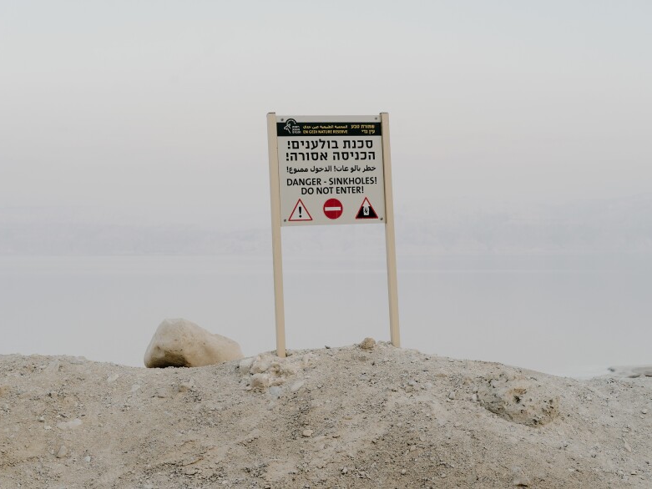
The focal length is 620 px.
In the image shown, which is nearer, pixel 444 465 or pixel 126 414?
pixel 444 465

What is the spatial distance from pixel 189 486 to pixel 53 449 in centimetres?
181

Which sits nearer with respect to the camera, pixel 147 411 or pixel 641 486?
pixel 641 486

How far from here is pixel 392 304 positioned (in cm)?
815

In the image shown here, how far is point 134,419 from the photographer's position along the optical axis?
7.18 meters

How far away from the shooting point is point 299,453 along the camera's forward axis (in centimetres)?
620

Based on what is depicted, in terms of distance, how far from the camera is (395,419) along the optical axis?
6.35 m

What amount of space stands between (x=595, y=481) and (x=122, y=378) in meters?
5.64

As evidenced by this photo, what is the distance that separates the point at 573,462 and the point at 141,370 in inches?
217

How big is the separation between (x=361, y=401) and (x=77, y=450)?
3123mm

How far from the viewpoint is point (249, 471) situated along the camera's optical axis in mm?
6109

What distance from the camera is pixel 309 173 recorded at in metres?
7.96

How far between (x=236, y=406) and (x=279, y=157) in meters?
3.10

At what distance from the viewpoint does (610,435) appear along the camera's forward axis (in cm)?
693

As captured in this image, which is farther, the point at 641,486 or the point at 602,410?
the point at 602,410

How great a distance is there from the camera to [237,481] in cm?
600

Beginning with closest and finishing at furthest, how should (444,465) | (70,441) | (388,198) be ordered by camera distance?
1. (444,465)
2. (70,441)
3. (388,198)

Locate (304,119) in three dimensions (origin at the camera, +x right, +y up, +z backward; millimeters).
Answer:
(-277, 1595, -7956)

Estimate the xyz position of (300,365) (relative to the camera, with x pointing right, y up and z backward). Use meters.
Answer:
(-0.32, -1.50, -7.71)

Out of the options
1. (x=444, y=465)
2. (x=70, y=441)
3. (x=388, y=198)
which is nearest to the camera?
(x=444, y=465)

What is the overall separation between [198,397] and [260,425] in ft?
3.46

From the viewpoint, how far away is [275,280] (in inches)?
306

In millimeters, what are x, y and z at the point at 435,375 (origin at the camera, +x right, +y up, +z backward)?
(1262, -1515, -7173)
